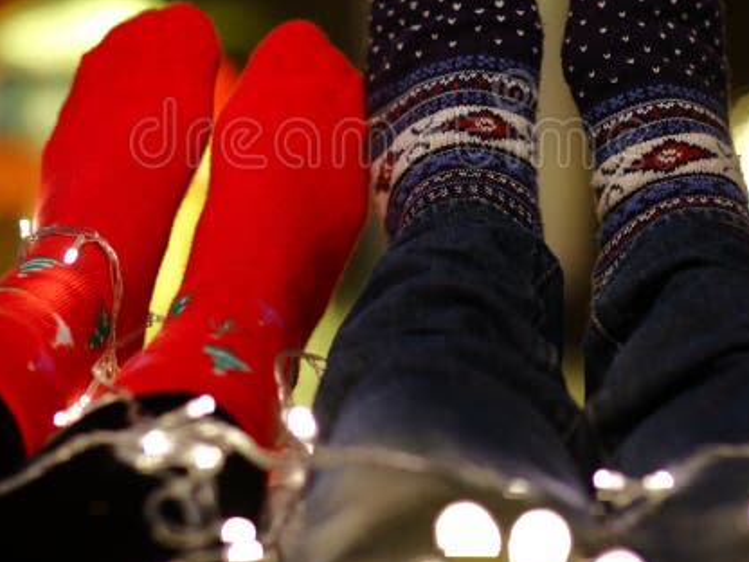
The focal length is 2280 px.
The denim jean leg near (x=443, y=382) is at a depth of 42 in.
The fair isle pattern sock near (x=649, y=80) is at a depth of 54 in.
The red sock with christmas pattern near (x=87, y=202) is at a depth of 54 in.
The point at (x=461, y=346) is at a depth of 43 in.
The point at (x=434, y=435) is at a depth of 41 in.
